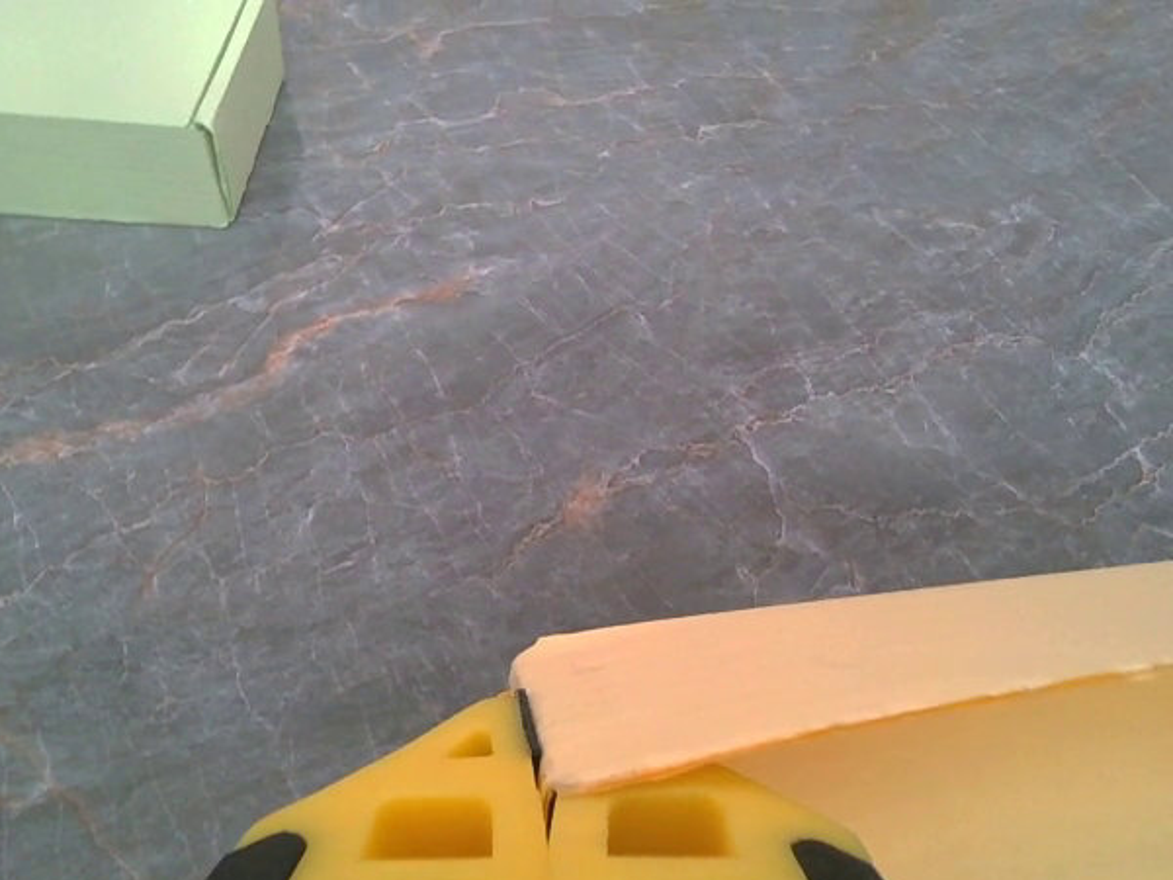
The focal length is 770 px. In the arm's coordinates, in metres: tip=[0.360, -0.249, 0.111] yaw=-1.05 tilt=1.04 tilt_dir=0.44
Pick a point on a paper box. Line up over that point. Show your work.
Paper box: at (861, 665)
Spot straight below the gripper: (547, 755)
Offset right in the picture ≈ 0.035 m
Offset up in the picture ≈ 0.007 m
Picture right, in the arm's axes = (cos(yaw), sin(yaw)) = (cos(-1.05), sin(-1.05)) = (0.498, -0.867)
Picture up, in the arm's axes = (-sin(yaw), cos(yaw)) = (0.867, 0.498)
Move = offset right × picture right + offset up × picture up = 0.035 × (0.498, -0.867) + 0.007 × (0.867, 0.498) = (0.023, -0.027) m
Goal = tip + move = (0.360, -0.249) + (0.023, -0.027) = (0.383, -0.276) m
Distance to move = √(0.023² + (-0.027)²) = 0.035 m
Lined up before moving (within 0.02 m)? 0.035 ≥ 0.02, so no
